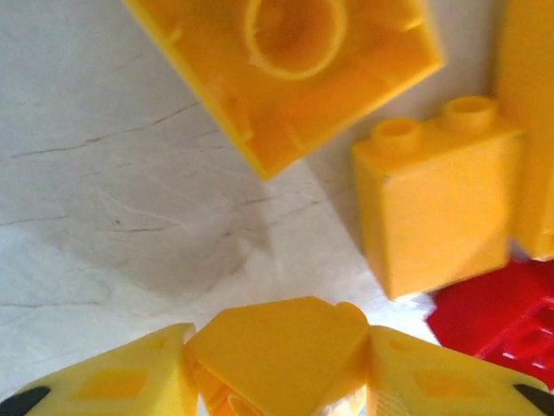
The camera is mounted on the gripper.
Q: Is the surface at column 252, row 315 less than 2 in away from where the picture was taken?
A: No.
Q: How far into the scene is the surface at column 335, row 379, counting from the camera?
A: 2.9 in or so.
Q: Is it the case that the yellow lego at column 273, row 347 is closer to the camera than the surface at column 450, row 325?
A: Yes.
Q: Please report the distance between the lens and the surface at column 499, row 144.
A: Somewhere near 2.8 in.
